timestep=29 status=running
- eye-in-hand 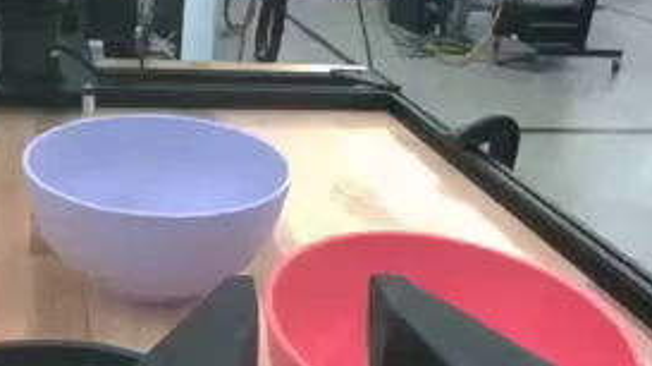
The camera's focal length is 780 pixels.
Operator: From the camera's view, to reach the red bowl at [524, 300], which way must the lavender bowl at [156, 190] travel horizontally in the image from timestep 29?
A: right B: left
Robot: A
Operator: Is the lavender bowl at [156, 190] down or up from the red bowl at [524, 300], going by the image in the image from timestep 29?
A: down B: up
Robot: B
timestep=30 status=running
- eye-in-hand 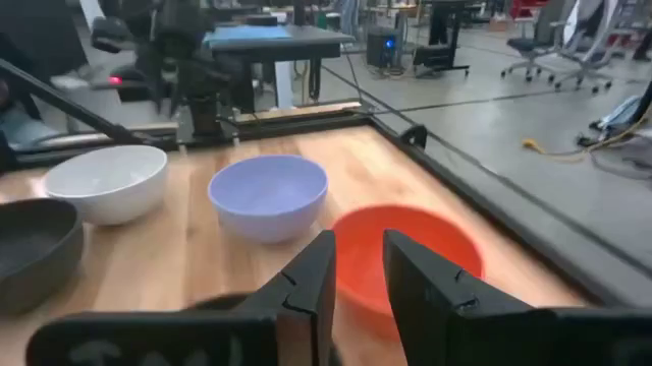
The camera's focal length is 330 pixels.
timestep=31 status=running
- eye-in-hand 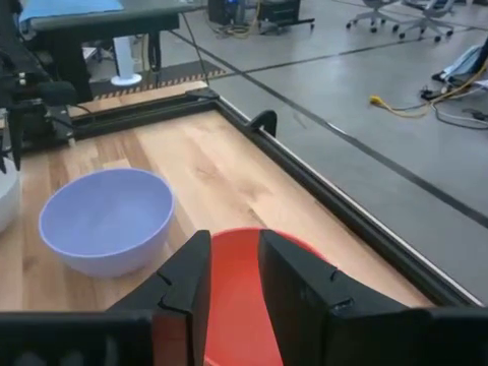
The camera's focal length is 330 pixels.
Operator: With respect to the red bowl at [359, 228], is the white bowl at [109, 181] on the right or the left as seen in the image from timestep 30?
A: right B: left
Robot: B
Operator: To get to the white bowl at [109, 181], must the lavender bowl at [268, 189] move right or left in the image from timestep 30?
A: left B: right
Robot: A
